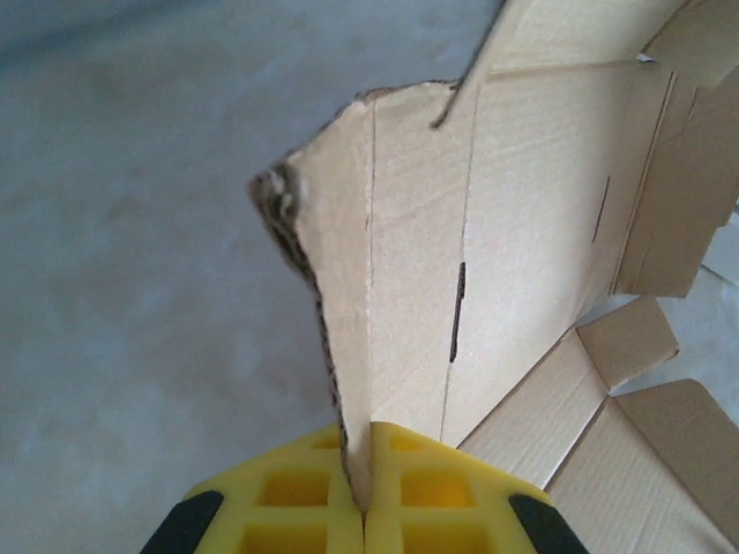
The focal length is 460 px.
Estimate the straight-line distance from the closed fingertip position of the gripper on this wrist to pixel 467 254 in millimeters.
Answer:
70

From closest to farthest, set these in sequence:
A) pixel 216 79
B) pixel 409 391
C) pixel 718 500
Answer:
pixel 409 391 → pixel 718 500 → pixel 216 79

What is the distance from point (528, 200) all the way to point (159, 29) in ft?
0.952

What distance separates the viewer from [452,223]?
4.91 inches

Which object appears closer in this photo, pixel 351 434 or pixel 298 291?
pixel 351 434

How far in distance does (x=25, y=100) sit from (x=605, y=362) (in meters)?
0.383

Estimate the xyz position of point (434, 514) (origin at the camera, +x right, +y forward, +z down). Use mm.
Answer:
(10, 60, 31)

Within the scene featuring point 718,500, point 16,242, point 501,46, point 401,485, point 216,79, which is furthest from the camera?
point 216,79

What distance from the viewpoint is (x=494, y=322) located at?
180mm

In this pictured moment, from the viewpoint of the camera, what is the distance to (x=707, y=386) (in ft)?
1.001

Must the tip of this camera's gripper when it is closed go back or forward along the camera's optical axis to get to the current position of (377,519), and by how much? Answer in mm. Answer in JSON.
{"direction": "back", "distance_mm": 35}

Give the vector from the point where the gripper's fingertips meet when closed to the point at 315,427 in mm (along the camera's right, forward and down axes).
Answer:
(-24, 135, 40)

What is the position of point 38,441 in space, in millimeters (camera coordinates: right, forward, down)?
(-141, 196, 70)

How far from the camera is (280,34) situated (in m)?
0.342

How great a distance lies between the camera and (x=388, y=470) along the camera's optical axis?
0.071m

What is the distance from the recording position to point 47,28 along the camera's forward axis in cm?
29.7

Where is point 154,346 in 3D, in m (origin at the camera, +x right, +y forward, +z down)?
(-0.103, 0.225, 0.033)

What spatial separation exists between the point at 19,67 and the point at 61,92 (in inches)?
1.25

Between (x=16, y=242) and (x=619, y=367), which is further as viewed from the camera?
(x=619, y=367)

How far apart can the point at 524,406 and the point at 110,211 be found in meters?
0.247

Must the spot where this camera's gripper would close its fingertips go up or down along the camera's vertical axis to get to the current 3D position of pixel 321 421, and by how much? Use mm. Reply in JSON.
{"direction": "down", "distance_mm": 37}

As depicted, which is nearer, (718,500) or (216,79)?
(718,500)

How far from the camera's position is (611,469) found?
0.248 m

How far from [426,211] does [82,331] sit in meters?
0.191

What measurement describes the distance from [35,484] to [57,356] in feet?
0.182

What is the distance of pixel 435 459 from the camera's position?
7.4cm

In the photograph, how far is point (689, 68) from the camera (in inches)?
8.27
